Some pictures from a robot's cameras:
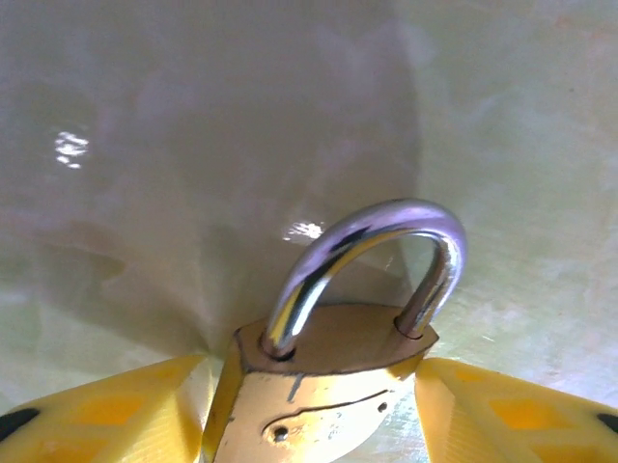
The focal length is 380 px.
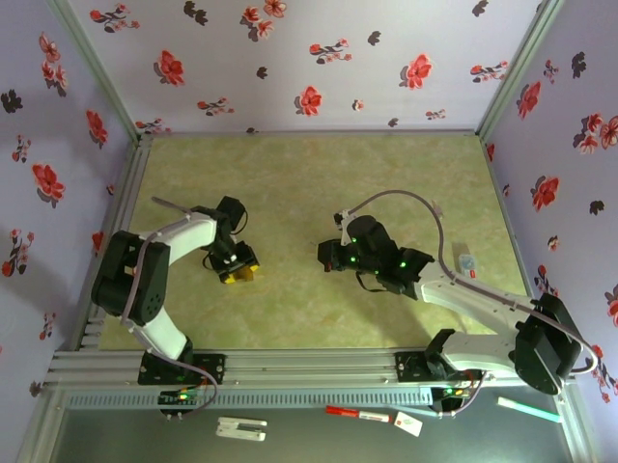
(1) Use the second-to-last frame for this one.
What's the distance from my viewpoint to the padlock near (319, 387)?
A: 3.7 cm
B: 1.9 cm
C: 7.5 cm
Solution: C
